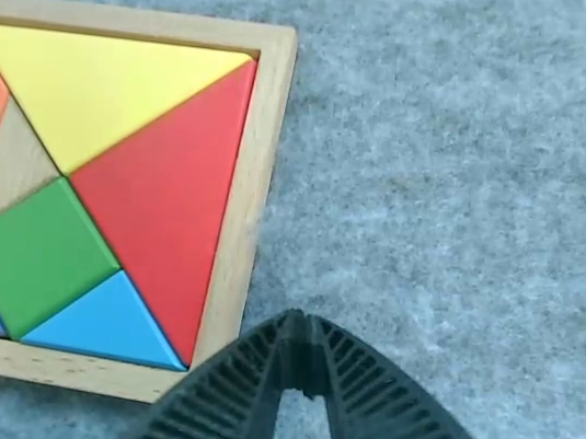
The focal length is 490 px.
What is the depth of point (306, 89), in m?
0.161
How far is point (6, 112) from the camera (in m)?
0.152
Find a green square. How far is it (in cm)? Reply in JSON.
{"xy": [42, 253], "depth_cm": 14.0}
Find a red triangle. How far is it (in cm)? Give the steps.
Position in the image: (153, 193)
Opposite edges: (70, 180), (222, 214)
Size in the image = √((222 − 70)² + (214 − 180)²) = 156 px
True size ≈ 4.6 cm
Depth = focal length × true size ÷ size in the image = 490 × 4.6 ÷ 156 = 14.4 cm
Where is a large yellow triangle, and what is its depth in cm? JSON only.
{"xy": [85, 89], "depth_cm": 15.3}
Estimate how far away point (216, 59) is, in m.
0.155
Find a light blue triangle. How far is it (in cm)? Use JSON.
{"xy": [110, 324], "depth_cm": 13.5}
